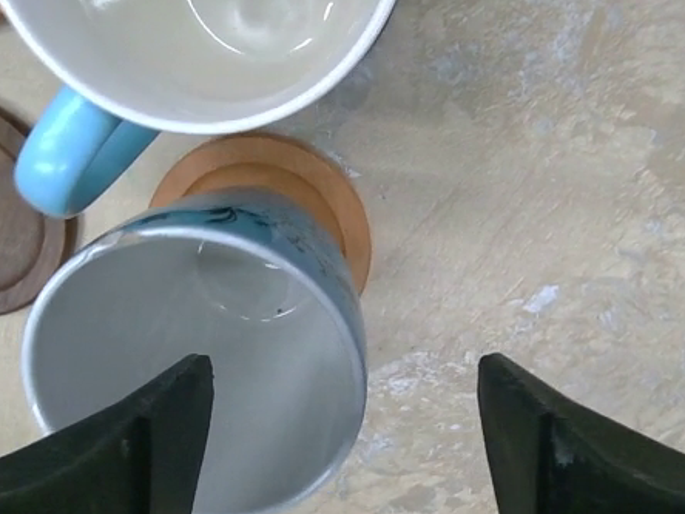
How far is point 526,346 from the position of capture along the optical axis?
258mm

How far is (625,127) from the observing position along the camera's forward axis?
0.231m

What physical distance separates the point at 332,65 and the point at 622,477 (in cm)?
9.2

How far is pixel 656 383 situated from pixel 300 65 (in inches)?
7.96

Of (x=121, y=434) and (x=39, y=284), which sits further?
(x=39, y=284)

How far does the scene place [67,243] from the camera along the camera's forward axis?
24.3 centimetres

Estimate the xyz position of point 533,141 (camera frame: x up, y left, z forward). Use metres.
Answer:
(0.044, -0.073, 0.233)

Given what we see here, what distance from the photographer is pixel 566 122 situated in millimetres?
231

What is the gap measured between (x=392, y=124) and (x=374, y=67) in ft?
0.071

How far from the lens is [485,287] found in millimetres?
251

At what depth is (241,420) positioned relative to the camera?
18.8cm

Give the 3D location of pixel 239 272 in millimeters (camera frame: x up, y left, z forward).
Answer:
(-6, 41, 243)

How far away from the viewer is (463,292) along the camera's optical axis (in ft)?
0.825

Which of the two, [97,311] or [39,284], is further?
[39,284]

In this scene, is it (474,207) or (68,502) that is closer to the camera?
(68,502)

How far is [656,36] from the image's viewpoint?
8.72 inches

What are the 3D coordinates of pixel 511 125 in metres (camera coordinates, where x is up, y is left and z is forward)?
(0.049, -0.064, 0.232)

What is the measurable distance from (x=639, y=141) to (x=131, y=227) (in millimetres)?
191

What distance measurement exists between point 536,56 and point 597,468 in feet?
0.595

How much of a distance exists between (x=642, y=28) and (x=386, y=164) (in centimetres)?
10.3

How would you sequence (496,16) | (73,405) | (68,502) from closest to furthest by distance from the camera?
(68,502), (73,405), (496,16)

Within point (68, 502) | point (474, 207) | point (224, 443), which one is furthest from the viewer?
point (474, 207)

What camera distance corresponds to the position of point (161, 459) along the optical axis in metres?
0.108
